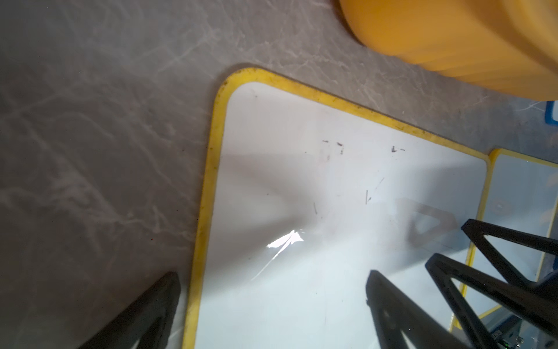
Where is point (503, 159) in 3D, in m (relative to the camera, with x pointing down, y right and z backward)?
(-0.013, 0.277, -0.234)

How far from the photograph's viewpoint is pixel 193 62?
85 millimetres

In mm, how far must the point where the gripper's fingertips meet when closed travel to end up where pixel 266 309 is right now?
38

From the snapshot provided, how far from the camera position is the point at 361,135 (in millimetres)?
131

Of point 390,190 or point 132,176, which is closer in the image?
point 132,176

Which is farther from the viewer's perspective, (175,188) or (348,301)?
(348,301)

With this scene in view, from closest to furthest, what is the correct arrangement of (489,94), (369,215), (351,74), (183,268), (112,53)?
(112,53) → (183,268) → (351,74) → (369,215) → (489,94)

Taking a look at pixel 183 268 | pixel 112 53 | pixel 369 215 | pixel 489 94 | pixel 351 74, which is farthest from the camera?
pixel 489 94

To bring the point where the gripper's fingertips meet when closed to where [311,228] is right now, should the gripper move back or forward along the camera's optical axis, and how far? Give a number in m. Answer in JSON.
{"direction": "forward", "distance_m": 0.030}

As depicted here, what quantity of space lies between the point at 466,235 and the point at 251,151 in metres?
0.269

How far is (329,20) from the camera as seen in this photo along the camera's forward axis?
11.0cm

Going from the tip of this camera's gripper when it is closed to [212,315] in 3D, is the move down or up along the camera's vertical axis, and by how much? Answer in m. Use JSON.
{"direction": "down", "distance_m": 0.022}

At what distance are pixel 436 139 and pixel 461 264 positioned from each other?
0.306 ft

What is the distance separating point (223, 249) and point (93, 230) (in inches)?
2.16

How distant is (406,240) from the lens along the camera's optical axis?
170 mm

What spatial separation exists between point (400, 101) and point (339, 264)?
120 millimetres

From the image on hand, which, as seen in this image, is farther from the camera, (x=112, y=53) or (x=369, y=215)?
(x=369, y=215)

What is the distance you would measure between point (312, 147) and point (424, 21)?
7.1 centimetres

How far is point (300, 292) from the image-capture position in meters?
0.129

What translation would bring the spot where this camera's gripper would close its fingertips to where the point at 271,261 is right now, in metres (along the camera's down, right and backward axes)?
(-0.001, -0.001, -0.021)

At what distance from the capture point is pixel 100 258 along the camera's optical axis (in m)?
0.081

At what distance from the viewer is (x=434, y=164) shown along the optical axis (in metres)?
0.173

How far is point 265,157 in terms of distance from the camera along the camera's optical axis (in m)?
0.105

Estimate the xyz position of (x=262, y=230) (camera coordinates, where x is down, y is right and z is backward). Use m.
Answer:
(0.031, -0.006, -0.111)

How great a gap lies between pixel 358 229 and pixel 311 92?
96 millimetres

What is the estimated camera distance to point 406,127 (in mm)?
149

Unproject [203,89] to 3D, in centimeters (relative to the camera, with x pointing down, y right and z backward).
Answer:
(-3.5, -3.1, -8.8)
